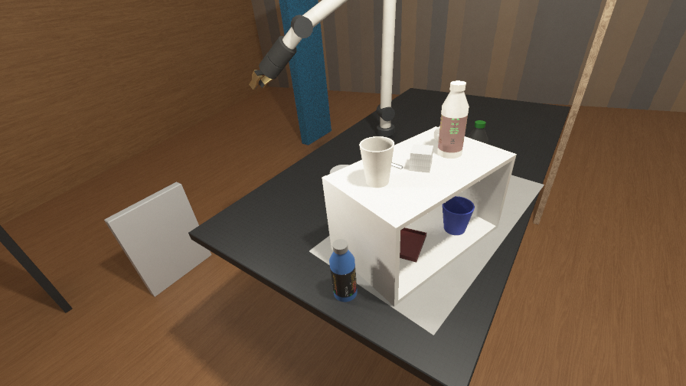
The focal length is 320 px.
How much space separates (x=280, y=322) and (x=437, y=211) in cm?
104.6

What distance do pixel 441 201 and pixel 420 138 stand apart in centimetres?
27.0

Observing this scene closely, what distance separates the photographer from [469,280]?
27.95 inches

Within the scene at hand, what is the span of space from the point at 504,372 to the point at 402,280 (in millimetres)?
947

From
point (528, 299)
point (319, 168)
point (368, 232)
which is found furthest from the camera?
point (528, 299)

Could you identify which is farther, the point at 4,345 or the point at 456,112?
the point at 4,345

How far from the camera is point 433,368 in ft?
1.847

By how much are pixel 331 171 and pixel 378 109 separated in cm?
49.2

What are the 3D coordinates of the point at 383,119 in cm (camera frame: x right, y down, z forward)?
(16.5, -29.5, 130.0)

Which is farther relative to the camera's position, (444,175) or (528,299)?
(528,299)

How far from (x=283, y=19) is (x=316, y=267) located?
2.421m

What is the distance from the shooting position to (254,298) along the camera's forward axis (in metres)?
1.695

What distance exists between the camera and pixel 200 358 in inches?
56.82

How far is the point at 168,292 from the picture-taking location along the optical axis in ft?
5.818

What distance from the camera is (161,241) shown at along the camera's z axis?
1.693 metres

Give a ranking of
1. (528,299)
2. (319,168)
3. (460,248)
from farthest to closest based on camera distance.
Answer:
(528,299)
(319,168)
(460,248)

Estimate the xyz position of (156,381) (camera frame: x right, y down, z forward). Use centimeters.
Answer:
(-79.4, 80.4, 137.4)

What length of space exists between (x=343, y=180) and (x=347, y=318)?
28.3 cm

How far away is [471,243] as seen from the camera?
788 millimetres

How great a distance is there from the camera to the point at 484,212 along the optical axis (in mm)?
845

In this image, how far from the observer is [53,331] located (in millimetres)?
1622

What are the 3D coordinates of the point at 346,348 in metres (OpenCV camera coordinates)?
(0.015, 0.688, 1.433)

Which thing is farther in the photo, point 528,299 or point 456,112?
point 528,299
